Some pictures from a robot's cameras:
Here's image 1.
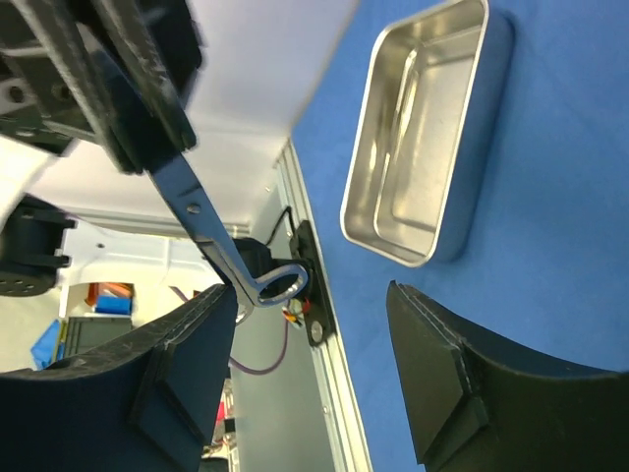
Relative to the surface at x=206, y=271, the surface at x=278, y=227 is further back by 10 inches.
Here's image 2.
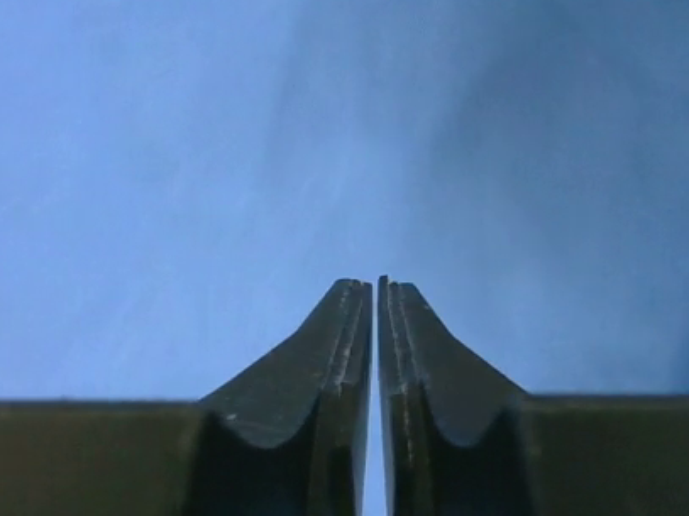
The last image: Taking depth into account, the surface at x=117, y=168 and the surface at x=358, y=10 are 3 inches apart.
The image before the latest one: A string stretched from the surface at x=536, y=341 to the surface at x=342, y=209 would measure 9 inches.
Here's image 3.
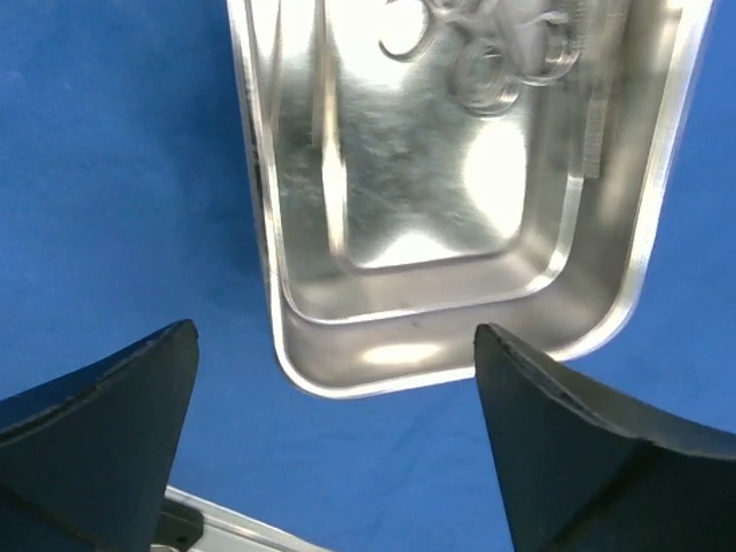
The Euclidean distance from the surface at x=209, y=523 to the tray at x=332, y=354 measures 6 inches.
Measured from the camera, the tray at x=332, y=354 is 9 inches away.
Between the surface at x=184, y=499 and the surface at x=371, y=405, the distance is 5 inches.
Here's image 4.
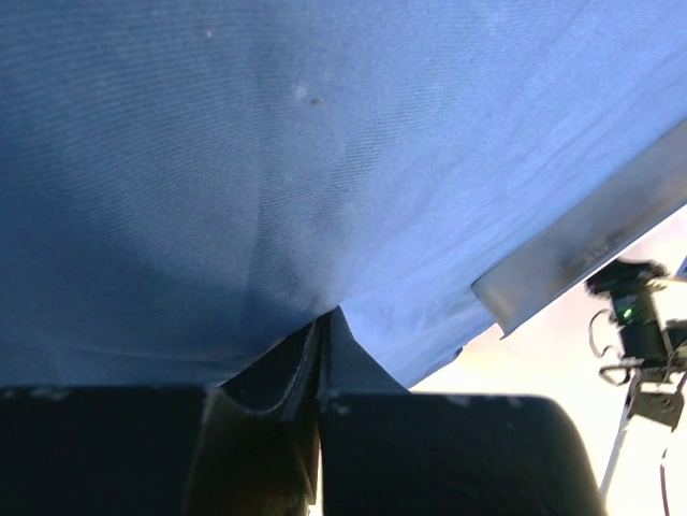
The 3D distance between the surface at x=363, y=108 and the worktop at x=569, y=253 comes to 9 inches.
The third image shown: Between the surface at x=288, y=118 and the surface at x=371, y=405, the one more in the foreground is the surface at x=288, y=118.
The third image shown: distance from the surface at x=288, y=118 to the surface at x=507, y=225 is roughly 5 inches
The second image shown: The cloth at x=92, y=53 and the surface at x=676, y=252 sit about 6 inches from each other.
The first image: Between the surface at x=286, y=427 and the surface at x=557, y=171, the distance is 22 inches.
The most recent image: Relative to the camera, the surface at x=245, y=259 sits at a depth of 3 inches.
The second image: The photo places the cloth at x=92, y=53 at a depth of 7 inches.
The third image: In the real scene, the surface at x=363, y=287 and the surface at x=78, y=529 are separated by 7 inches, point to point.
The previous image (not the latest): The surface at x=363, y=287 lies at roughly 10 inches from the camera.
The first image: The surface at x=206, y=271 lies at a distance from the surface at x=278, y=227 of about 10 inches.
